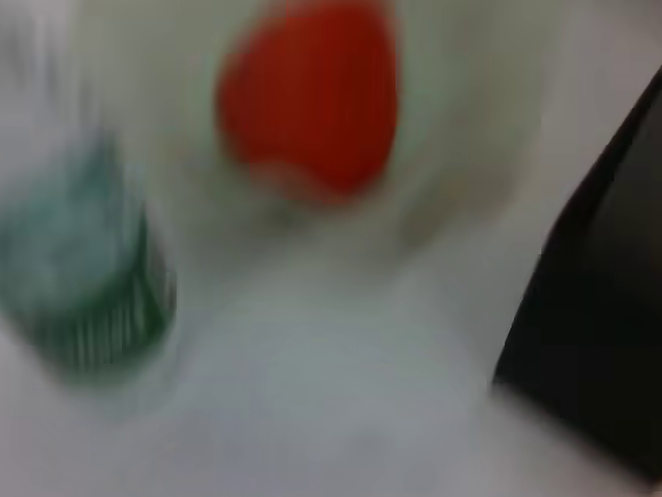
**Need the closer of the spot at (311, 485) and the spot at (204, 285) to the camera.**
the spot at (311, 485)

**Distance from camera: which is greater, the spot at (570, 266) or the spot at (187, 266)?**
the spot at (187, 266)

**How far does the spot at (58, 241) lie from the point of view of this shot? Roughly is fine.**
19 cm

**Could you estimate how far the spot at (291, 15) is from the camera? Roughly is fine.**
27 cm

